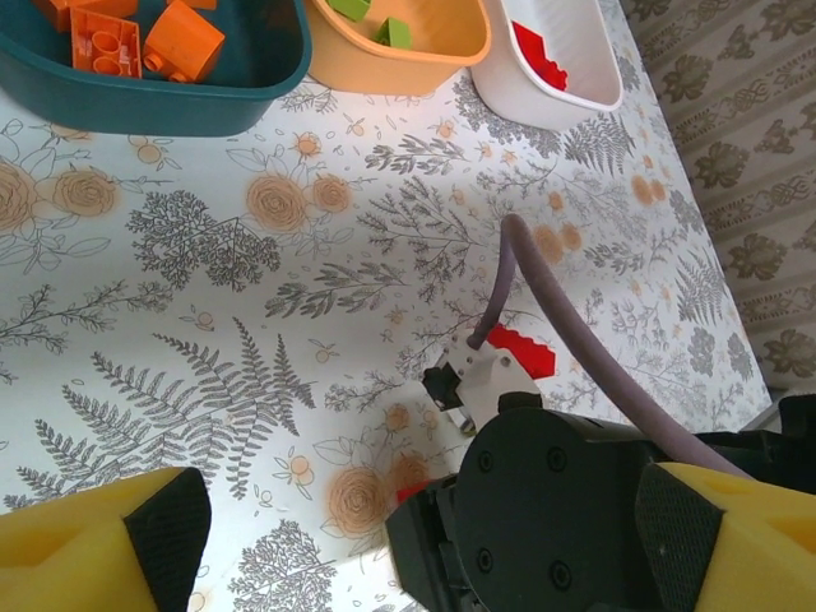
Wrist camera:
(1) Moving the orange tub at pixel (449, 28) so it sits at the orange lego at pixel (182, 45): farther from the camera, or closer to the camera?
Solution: closer
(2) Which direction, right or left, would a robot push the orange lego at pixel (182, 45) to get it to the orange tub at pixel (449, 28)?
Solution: right
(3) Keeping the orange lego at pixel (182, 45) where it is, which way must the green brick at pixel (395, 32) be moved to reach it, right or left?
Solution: left
